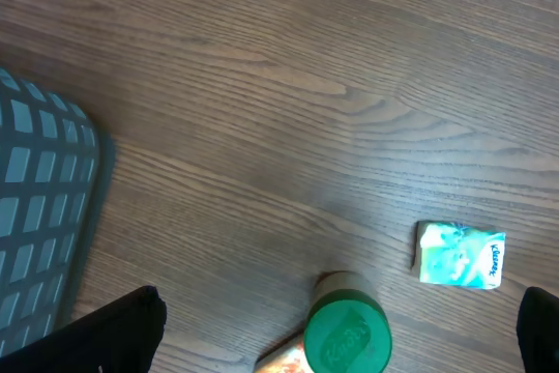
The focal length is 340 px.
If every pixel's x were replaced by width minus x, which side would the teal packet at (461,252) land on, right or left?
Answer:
Left.
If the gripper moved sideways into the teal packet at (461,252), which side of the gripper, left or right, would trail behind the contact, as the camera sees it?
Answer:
Left.
